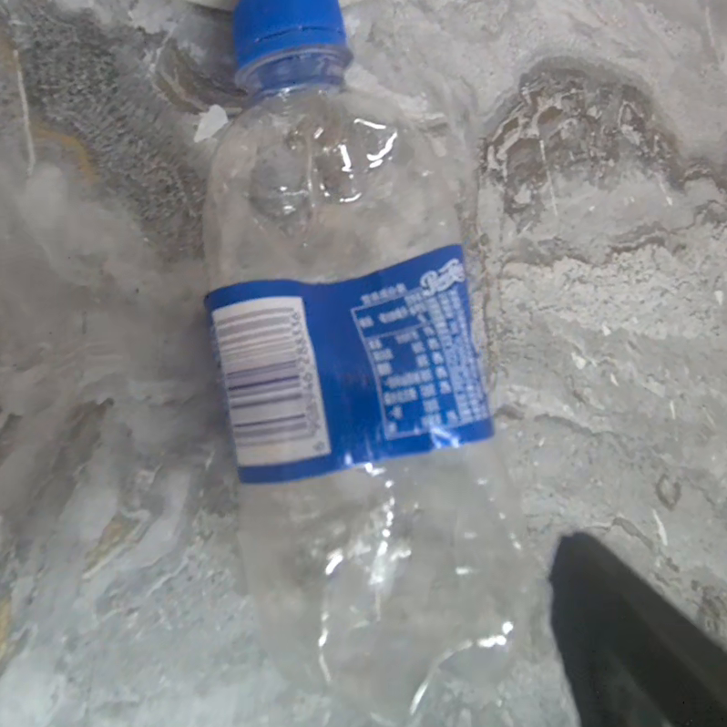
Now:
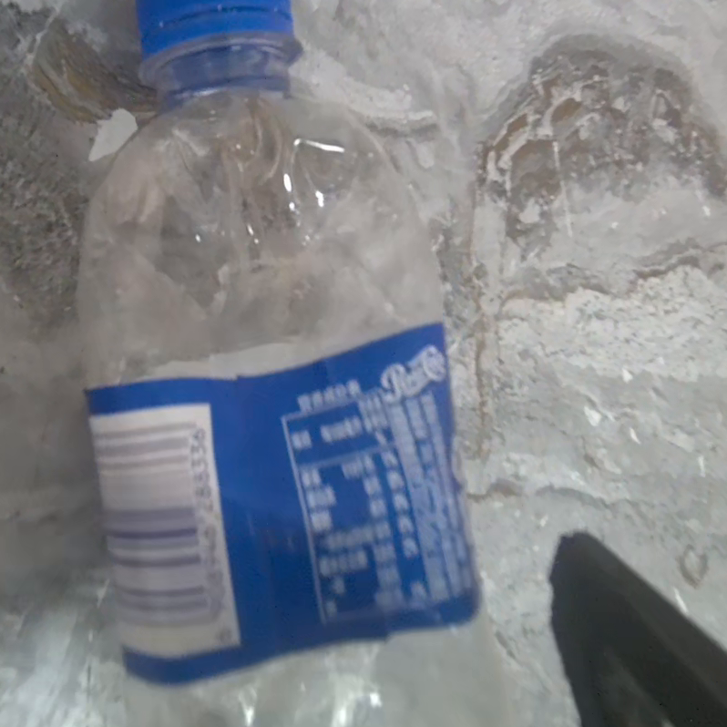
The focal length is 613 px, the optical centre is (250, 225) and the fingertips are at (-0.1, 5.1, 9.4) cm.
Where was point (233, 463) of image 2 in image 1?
[319, 335]
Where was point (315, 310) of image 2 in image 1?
[369, 242]
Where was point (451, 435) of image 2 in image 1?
[470, 324]
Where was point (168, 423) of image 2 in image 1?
[273, 307]
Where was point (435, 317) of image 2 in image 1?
[458, 244]
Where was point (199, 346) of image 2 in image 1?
[288, 264]
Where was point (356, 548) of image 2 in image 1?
[408, 387]
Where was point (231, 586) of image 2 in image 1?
[323, 413]
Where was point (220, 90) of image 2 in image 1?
[295, 87]
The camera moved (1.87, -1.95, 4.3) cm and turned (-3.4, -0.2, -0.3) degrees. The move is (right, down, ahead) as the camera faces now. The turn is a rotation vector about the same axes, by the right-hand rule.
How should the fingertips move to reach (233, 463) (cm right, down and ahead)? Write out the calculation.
Same point in image 1: (319, 335)
Lens distortion: small
Corrected for the turn = (319, 335) rotated by (3.4, 0.2, 0.3) degrees = (320, 298)
Parallax in y = 298 - 463 = -165 px
Pixels from centre = 298 - 225 = 73 px
Depth = (focal length * move down - pixels from centre * move ahead) / parallax = (613 * (-1.95) - 73 * 4.3) / (-165) = (-1195.35 - 313.9) / (-165) = -1509.25 / (-165) = 9.1 cm
Right of the camera ≈ -0.2 cm
Down from the camera ≈ 3.3 cm
Offset = (right, down, depth) - fingertips = (-0.2, 3.3, 9.1) - (-0.1, 5.1, 9.4) = (-0.1, -1.8, -0.3) cm
Between the fingers? maybe
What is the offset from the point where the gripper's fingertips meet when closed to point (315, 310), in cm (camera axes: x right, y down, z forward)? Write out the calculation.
Same point in image 1: (369, 242)
Lens distortion: small
Corrected for the turn = (369, 242) rotated by (3.4, 0.2, 0.3) degrees = (371, 206)
Parallax in y = 206 - 310 = -104 px
Pixels from centre = 206 - 225 = -19 px
Depth = (focal length * move down - pixels from centre * move ahead) / parallax = (613 * (-1.95) - (-19) * 4.3) / (-104) = (-1195.35 - (-81.7)) / (-104) = -1113.65 / (-104) = 10.7 cm
Right of the camera = (x - centre x) * depth / focal length = (315 - 250) * 10.7 / 613 = 1.1 cm
Down from the camera = (y - centre y) * depth / focal length = (310 - 225) * 10.7 / 613 = 1.5 cm
Offset = (right, down, depth) - fingertips = (1.1, 1.5, 10.7) - (-0.1, 5.1, 9.4) = (1.2, -3.6, 1.3) cm
Between the fingers? no
